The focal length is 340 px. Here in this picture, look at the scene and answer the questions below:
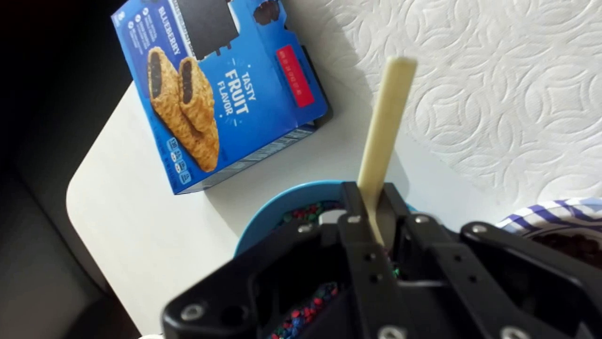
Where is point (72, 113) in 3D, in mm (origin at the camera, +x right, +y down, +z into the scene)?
(-568, -141, 848)

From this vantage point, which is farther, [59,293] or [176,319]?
[59,293]

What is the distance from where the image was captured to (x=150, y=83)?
0.33 m

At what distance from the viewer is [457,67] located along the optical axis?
25.8 cm

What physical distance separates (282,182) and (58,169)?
0.82 meters

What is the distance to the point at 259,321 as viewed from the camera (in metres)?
0.10

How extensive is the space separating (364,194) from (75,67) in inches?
36.62

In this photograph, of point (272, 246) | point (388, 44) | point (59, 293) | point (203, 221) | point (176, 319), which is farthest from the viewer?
point (59, 293)

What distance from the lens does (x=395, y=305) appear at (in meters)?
0.08

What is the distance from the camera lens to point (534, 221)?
0.685 feet

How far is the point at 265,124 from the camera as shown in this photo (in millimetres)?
280

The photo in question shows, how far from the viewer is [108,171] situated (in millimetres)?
420

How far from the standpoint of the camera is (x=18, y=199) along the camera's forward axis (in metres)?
0.94

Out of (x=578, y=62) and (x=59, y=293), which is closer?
(x=578, y=62)

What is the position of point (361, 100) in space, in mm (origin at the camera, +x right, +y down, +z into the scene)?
(48, -59, 288)

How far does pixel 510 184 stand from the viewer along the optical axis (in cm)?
24.6

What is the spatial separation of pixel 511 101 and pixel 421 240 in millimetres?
184

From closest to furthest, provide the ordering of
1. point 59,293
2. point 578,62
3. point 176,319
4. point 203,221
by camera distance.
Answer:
point 176,319 < point 578,62 < point 203,221 < point 59,293

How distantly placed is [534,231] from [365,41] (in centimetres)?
18.6

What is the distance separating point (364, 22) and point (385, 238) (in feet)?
0.67

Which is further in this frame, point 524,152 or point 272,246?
point 524,152

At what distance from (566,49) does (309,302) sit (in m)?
0.26

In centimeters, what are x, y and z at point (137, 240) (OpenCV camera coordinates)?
(-19.4, 8.2, 40.4)
